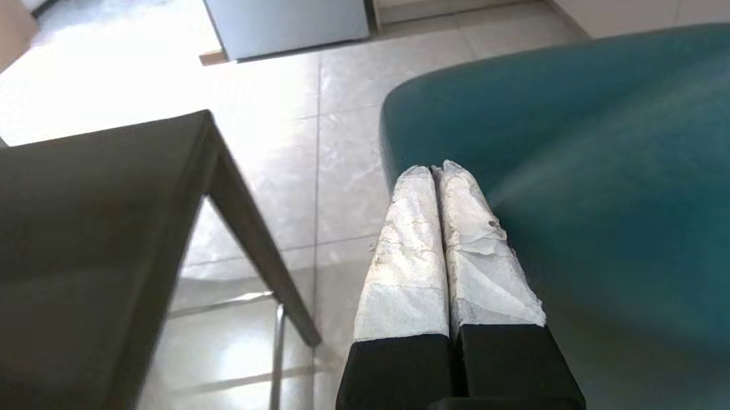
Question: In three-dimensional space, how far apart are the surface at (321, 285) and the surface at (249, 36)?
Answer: Straight line: 130.7 centimetres.

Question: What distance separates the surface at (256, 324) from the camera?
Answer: Somewhere near 102.6 centimetres.

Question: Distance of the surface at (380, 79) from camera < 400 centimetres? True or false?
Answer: true

